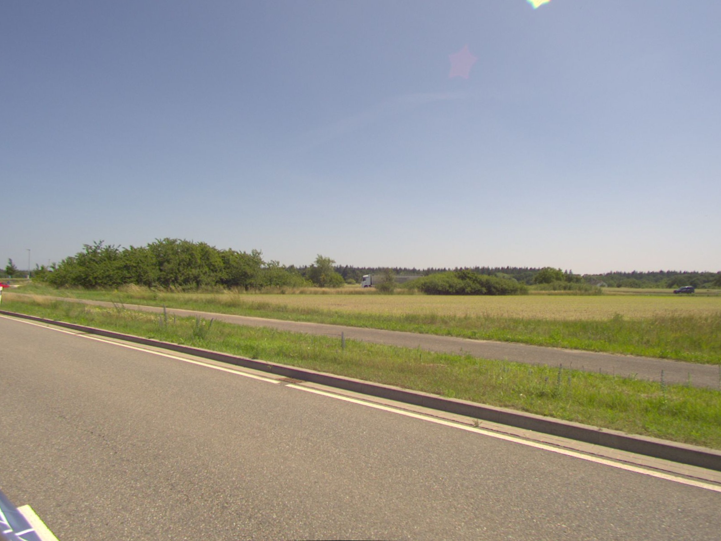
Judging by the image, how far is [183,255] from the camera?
68694mm

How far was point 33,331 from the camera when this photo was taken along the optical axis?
506 inches

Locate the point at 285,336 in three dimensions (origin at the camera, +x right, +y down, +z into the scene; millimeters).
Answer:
(-1957, 1665, 11663)

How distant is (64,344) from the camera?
10.3 meters

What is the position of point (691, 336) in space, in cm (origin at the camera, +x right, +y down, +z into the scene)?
(777, 152, 1087)

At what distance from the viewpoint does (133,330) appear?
12859 mm

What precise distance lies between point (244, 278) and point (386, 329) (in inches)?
2395

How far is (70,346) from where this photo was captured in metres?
9.89

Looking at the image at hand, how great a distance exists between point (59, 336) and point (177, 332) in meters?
3.18

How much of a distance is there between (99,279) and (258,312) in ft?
175

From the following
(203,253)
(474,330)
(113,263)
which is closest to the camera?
(474,330)

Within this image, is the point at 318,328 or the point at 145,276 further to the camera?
the point at 145,276

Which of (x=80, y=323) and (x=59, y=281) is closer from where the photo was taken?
(x=80, y=323)

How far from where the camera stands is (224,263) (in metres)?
74.9

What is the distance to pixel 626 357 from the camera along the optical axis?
30.4 ft

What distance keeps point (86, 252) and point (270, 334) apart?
69.0 metres

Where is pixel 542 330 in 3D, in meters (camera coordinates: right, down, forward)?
(5.07, 1.62, 12.75)

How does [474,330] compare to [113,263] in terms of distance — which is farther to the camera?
[113,263]

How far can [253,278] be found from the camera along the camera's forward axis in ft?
240

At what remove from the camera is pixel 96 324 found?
45.9ft

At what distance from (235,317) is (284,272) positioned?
200ft

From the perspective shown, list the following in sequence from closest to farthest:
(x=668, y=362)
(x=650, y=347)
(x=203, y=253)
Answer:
1. (x=668, y=362)
2. (x=650, y=347)
3. (x=203, y=253)

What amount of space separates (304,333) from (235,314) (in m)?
8.40
